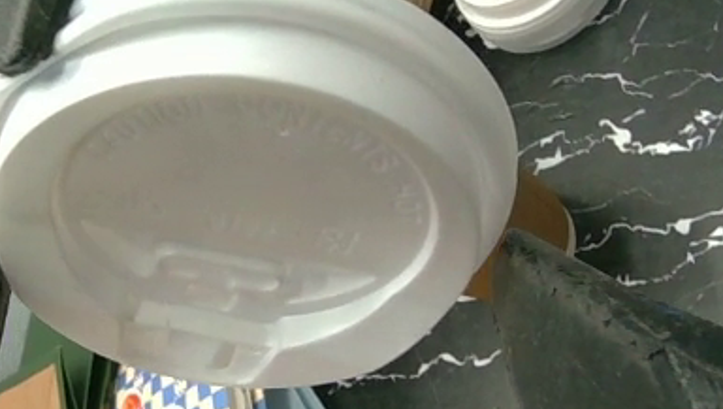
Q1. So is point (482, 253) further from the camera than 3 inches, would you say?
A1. yes

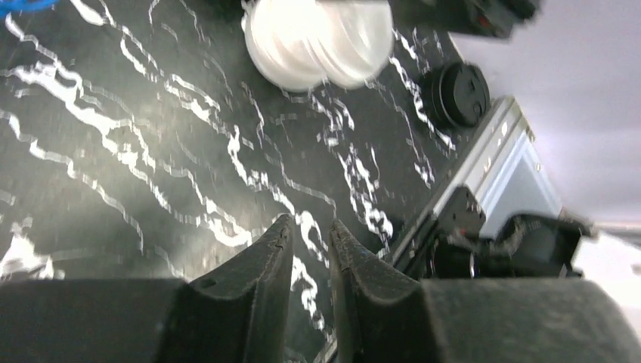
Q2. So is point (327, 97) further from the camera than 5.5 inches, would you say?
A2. yes

